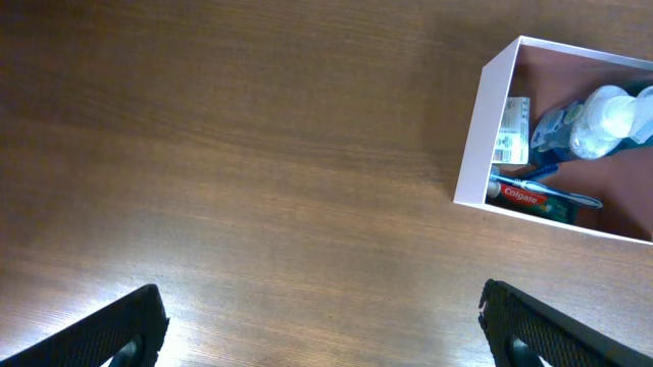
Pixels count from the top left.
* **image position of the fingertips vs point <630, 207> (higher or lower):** Lower.
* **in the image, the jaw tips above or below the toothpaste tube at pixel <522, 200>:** Below.
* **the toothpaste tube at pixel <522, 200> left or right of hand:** Right.
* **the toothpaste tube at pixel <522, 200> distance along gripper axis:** 31.1 cm.
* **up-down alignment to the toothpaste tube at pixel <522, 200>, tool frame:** Down: 13.8 cm.
